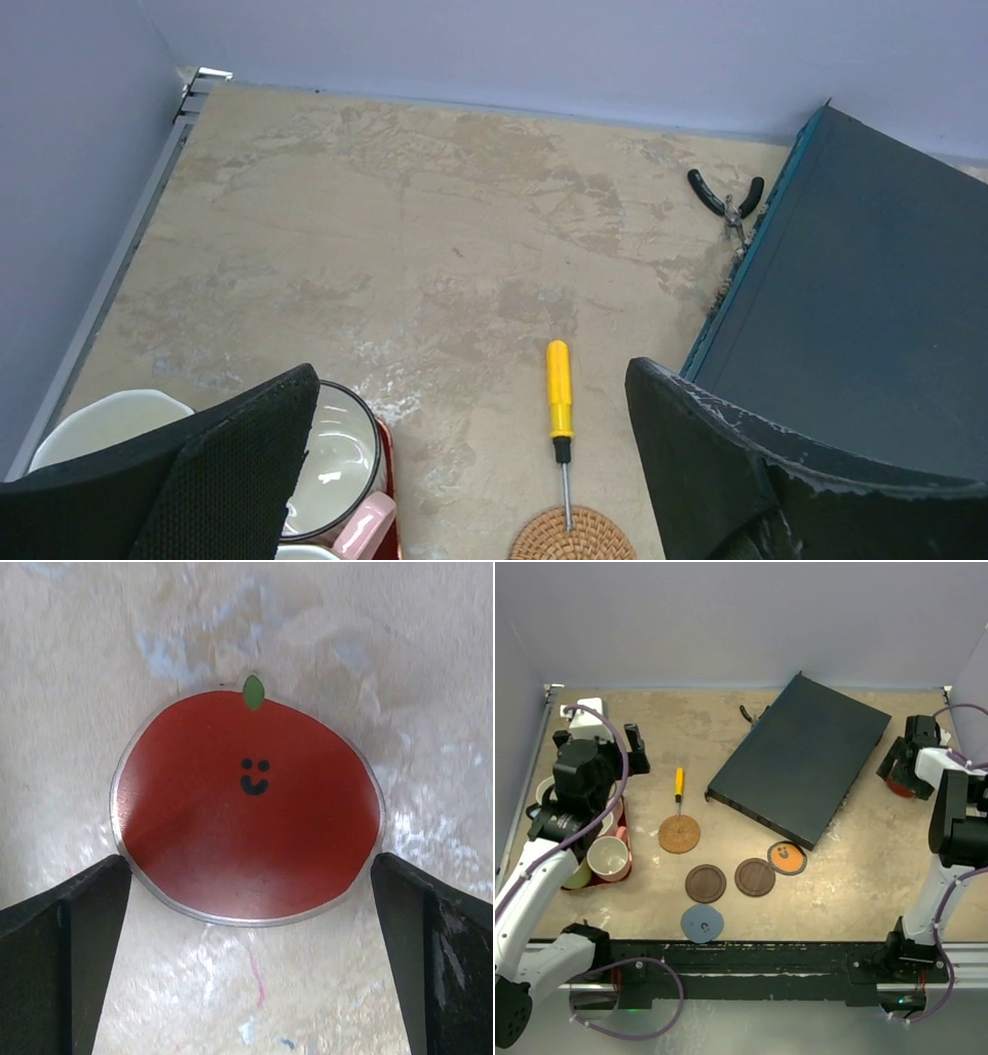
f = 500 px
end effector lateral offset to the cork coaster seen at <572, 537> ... 5.9 cm to the right
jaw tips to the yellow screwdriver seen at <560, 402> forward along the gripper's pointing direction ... 11.7 cm
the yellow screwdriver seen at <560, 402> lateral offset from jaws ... 5.4 cm to the right
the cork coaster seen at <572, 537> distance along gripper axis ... 2.7 cm
